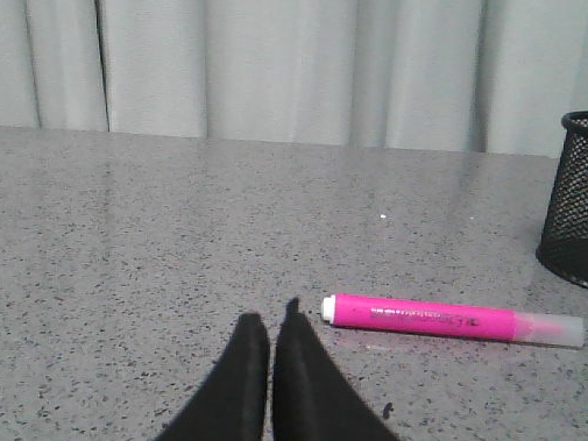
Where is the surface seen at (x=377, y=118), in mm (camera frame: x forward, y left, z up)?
(646, -95, 116)

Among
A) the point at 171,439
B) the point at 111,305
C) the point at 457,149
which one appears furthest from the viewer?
the point at 457,149

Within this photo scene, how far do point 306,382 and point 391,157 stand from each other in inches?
21.14

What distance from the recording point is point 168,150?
1.871 feet

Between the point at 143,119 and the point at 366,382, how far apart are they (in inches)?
17.18

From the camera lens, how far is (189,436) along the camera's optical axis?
7.2 cm

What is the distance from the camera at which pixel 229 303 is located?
31.8 cm

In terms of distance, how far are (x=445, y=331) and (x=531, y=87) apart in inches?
16.57

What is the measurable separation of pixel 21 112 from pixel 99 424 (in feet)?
1.52

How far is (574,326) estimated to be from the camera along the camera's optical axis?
303 mm

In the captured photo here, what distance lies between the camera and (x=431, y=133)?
64.2 cm

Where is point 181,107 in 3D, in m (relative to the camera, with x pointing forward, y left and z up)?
(0.608, 0.121, 0.121)

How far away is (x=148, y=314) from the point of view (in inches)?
11.93

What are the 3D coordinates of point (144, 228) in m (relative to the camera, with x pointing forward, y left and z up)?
(0.401, 0.105, -0.006)

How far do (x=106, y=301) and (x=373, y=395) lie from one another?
15.0cm

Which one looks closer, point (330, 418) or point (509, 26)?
point (330, 418)

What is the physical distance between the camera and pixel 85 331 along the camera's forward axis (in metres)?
0.29

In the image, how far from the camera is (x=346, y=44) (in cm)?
59.0

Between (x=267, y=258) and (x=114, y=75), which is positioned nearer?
(x=267, y=258)

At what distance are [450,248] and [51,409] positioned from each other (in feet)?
0.90

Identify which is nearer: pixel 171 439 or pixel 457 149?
pixel 171 439

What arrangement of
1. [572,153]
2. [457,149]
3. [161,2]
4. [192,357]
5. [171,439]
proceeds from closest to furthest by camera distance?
[171,439] < [192,357] < [572,153] < [161,2] < [457,149]

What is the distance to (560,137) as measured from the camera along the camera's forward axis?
0.64 meters
